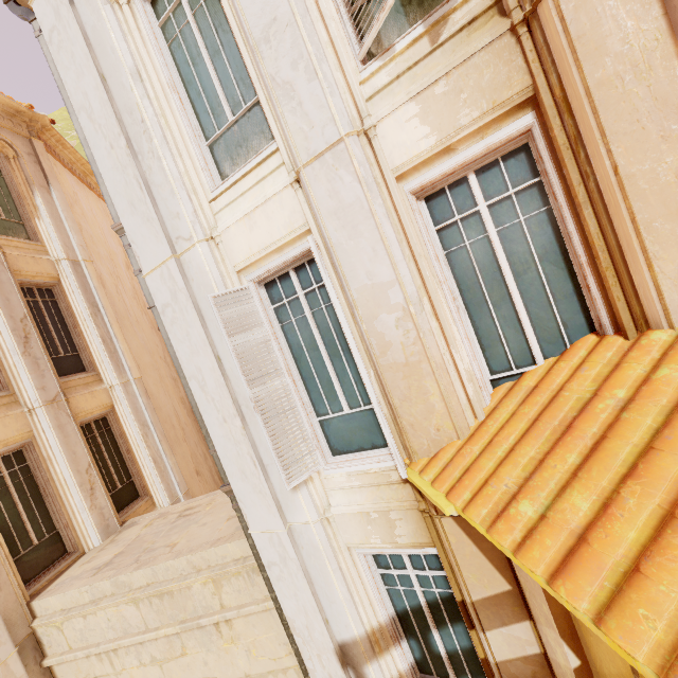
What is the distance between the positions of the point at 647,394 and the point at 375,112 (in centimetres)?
312

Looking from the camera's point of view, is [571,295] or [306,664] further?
[306,664]

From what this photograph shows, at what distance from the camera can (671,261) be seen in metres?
2.35

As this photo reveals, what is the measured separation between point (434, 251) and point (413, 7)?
2.19 m

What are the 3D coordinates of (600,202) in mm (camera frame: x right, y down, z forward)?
(1948, -1016, 2529)

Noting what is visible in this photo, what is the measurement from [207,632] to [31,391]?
6299 millimetres

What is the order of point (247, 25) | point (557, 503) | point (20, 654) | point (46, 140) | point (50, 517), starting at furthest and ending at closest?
1. point (46, 140)
2. point (50, 517)
3. point (20, 654)
4. point (247, 25)
5. point (557, 503)

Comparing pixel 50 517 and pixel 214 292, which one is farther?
pixel 50 517

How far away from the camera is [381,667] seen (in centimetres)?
452

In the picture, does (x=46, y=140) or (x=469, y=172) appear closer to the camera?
(x=469, y=172)

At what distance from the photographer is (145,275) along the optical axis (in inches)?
182

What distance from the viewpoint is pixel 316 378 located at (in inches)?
174

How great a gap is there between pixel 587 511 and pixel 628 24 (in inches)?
121

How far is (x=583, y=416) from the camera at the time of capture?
2395mm

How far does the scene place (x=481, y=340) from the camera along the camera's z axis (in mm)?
3438

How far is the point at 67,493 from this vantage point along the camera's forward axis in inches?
300

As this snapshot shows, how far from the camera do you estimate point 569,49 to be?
236cm

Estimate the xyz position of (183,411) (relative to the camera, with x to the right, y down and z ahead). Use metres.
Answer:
(-6.27, 2.93, 13.70)

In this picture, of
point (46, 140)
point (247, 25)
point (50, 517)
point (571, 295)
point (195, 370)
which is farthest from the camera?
point (46, 140)

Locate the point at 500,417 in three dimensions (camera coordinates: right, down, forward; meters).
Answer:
(1.47, 0.72, 3.08)

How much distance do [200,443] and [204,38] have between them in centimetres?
1355

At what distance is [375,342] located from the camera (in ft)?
11.4

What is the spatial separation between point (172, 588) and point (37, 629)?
2924mm
